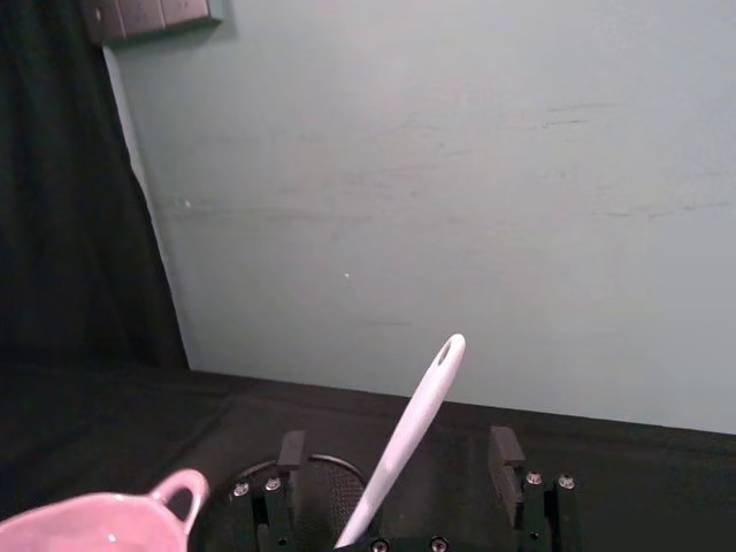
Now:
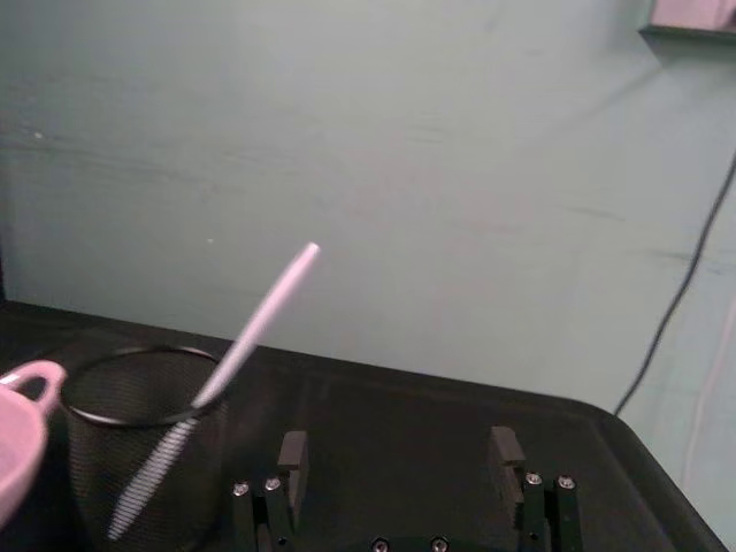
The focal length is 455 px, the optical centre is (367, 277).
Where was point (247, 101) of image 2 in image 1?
[364, 128]
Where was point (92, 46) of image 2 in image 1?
[218, 112]
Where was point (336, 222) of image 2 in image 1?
[476, 237]
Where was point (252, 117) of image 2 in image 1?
[371, 143]
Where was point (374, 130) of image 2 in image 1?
[505, 127]
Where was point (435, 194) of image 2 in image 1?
[592, 186]
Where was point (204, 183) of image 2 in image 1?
[334, 219]
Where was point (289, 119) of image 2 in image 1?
[409, 136]
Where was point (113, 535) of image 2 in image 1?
out of view
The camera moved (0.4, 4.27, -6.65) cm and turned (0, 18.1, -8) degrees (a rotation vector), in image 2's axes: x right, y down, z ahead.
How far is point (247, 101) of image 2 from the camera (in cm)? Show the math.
In image 1: (364, 128)
Lens distortion: small
Corrected for the turn = (364, 128) rotated by (0, -18.1, 8) degrees = (238, 112)
Disparity in y = 112 - 101 = 11 px
Pixels from centre = 112 - 277 = -165 px
Depth = (focal length * move down - pixels from centre * move ahead) / disparity = (455 * 4.27 - (-165) * (-6.65)) / 11 = (1942.85 - 1097.25) / 11 = 845.6 / 11 = 76.9 cm
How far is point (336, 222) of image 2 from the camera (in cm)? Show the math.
In image 1: (476, 237)
Lens distortion: small
Corrected for the turn = (476, 237) rotated by (0, -18.1, 8) degrees = (335, 243)
Disparity in y = 243 - 222 = 21 px
Pixels from centre = 243 - 277 = -34 px
Depth = (focal length * move down - pixels from centre * move ahead) / disparity = (455 * 4.27 - (-34) * (-6.65)) / 21 = (1942.85 - 226.1) / 21 = 1716.75 / 21 = 81.8 cm
